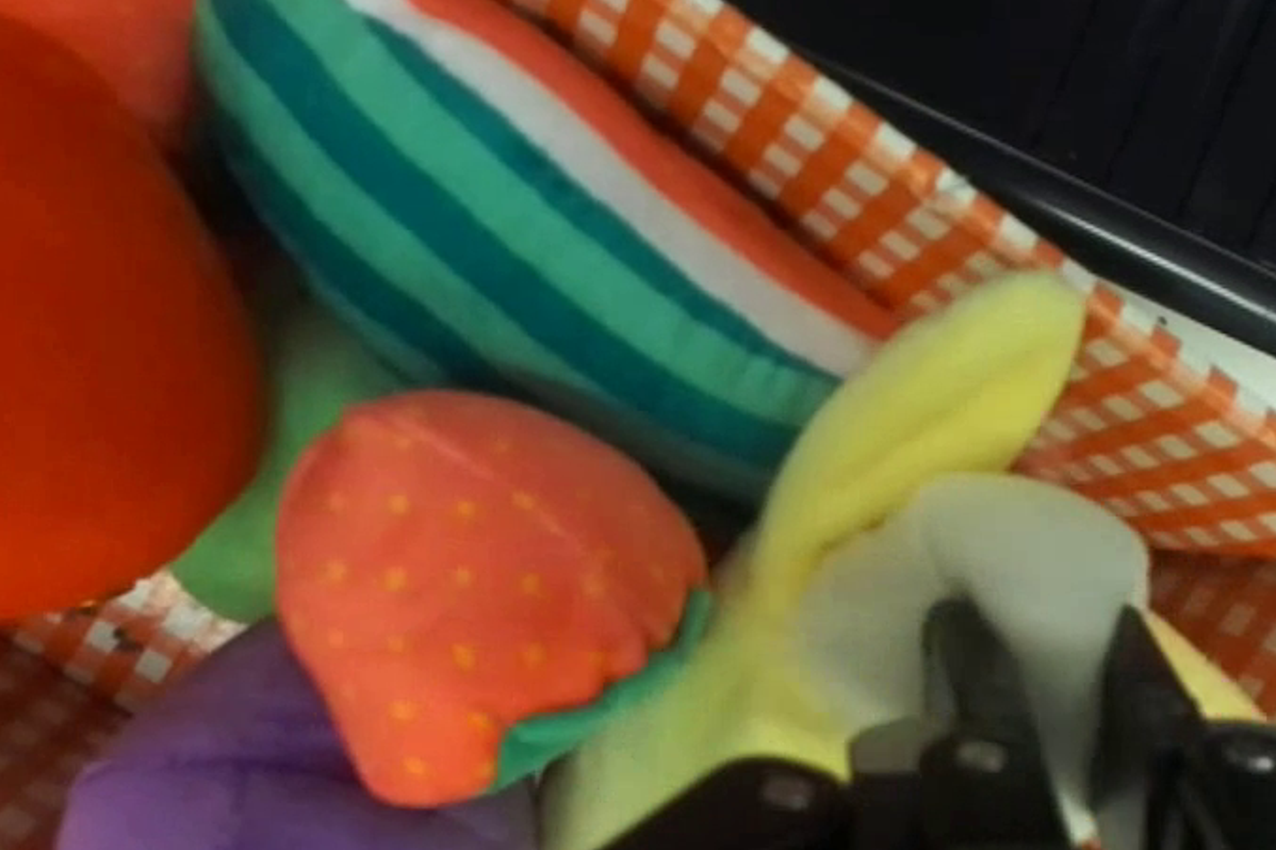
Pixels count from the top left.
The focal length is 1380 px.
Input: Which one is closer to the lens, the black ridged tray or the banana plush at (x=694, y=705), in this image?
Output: banana plush
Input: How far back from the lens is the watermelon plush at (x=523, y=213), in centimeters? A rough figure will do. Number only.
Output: 18
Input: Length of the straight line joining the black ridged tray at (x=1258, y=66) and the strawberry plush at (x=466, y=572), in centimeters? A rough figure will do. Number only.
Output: 22
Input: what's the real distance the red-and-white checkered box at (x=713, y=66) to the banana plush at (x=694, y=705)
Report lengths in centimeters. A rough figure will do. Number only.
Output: 9
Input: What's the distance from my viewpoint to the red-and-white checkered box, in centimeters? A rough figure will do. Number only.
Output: 19
